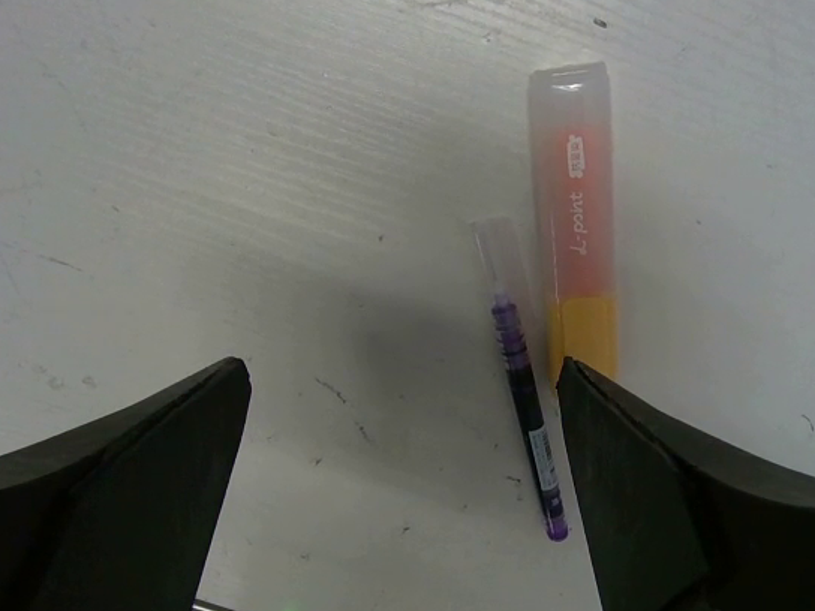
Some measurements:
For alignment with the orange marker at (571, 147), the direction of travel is right.
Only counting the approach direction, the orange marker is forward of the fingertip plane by 7.6 cm.
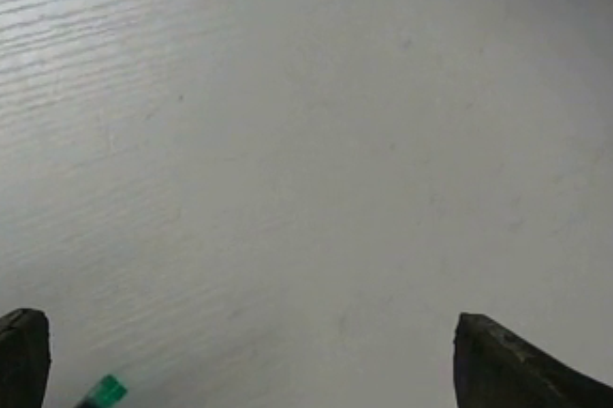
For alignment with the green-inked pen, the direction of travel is left.
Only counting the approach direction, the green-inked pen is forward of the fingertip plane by 4.7 cm.
